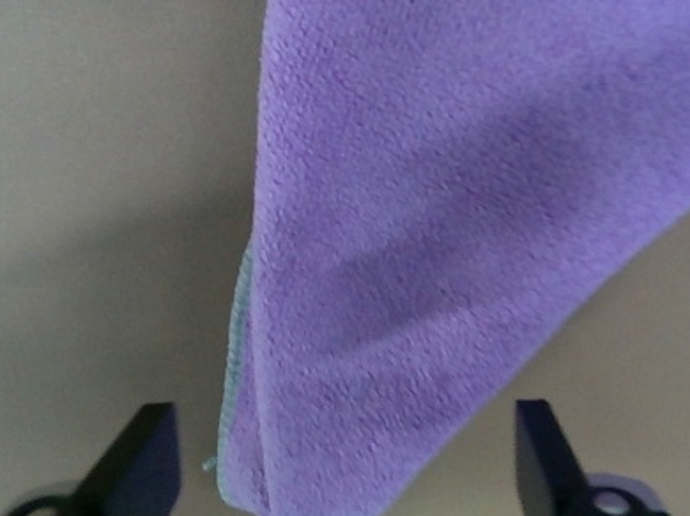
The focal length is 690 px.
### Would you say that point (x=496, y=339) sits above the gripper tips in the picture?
Yes.

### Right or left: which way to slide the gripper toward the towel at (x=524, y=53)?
From what I can see, right.

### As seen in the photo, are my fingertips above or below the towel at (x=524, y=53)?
In the photo, the fingertips are below the towel at (x=524, y=53).

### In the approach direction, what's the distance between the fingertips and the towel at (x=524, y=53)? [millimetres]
The towel at (x=524, y=53) is 12 mm ahead.

